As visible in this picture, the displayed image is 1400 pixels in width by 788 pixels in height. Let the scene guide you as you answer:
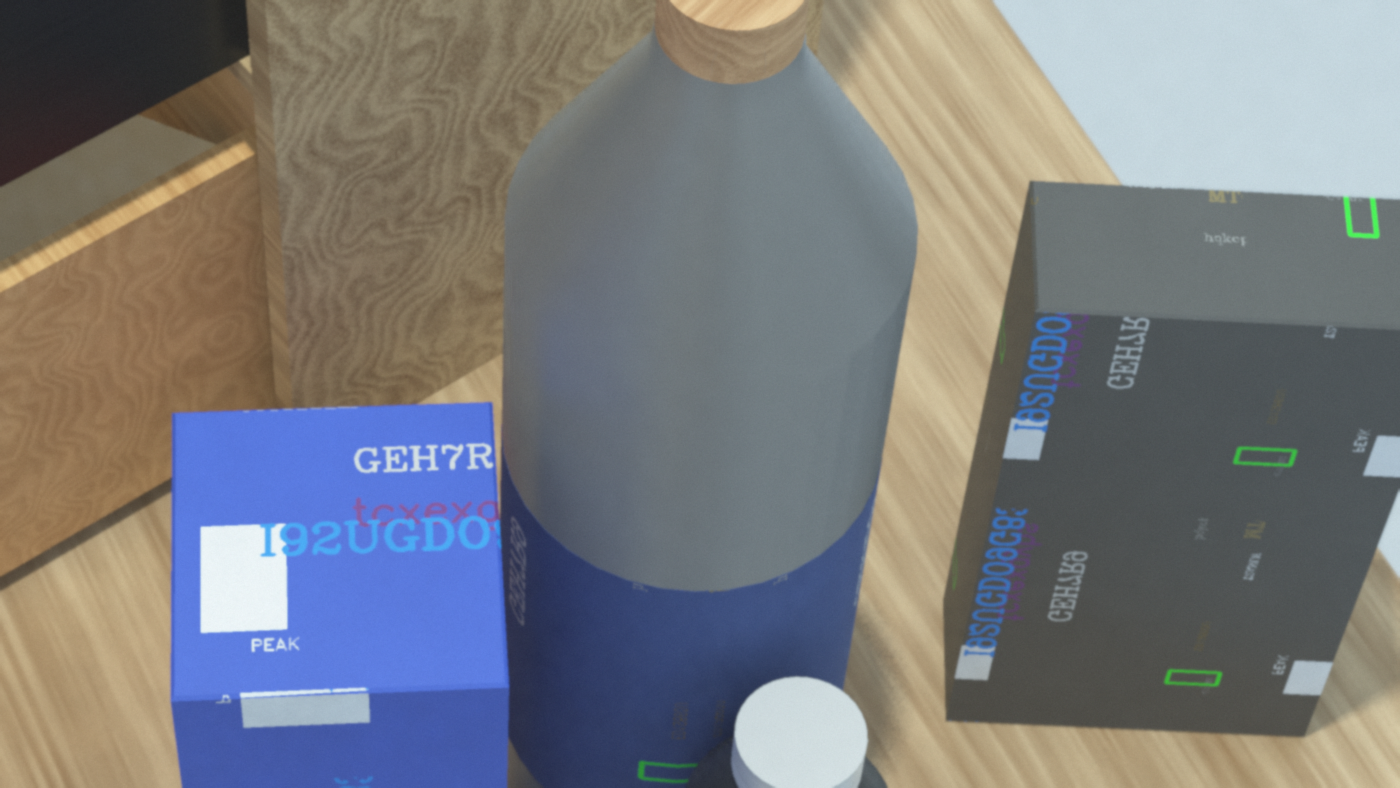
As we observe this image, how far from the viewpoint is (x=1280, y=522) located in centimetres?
87.5

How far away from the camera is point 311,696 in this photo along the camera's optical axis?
722mm

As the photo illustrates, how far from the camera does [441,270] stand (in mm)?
966

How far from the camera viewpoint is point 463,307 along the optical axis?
98.8 centimetres

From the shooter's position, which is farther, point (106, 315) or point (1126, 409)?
point (106, 315)

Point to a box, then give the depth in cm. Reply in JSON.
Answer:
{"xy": [1177, 459], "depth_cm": 85.4}

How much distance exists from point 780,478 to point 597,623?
0.074 meters

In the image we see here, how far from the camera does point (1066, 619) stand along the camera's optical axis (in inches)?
35.97

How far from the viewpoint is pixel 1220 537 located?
2.891ft

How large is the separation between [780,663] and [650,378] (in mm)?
123

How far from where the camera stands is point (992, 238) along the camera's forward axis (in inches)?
41.50

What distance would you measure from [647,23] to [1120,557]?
0.192 m

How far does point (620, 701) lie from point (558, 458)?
3.44 inches

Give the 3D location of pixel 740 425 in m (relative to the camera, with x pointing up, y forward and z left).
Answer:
(-0.007, 0.742, -0.008)

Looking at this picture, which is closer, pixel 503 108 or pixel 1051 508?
pixel 1051 508

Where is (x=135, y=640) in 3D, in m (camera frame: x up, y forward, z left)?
(-0.066, 0.958, 0.152)

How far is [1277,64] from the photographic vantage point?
212.1cm

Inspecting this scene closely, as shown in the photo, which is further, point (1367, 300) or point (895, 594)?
point (895, 594)
